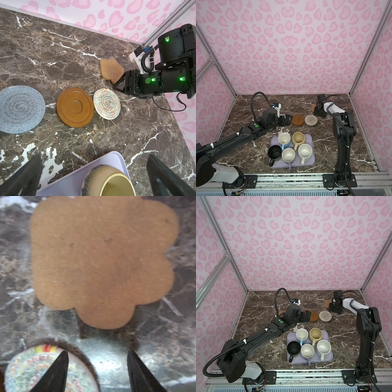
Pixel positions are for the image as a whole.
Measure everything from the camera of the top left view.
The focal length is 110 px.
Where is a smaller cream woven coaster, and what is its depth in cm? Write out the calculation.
Position in the image: (107, 103)
Endpoints: (103, 88), (110, 119)
Size in the image = √((110 - 103)² + (119 - 88)²) = 32 px
Actual size ≈ 10.4 cm
Depth = focal length · actual size / size in the image = 110 · 10.4 / 32 = 35.8 cm
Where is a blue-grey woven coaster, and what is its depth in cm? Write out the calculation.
Position in the image: (16, 109)
Endpoints: (14, 86), (18, 133)
Size in the image = √((18 - 14)² + (133 - 86)²) = 47 px
Actual size ≈ 10.3 cm
Depth = focal length · actual size / size in the image = 110 · 10.3 / 47 = 24.1 cm
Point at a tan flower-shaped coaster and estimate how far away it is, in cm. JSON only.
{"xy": [110, 71], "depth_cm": 43.2}
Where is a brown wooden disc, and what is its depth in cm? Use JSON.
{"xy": [74, 106], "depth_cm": 30.9}
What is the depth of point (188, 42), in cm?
21.5
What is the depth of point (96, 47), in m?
0.46
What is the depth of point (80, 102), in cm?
32.0
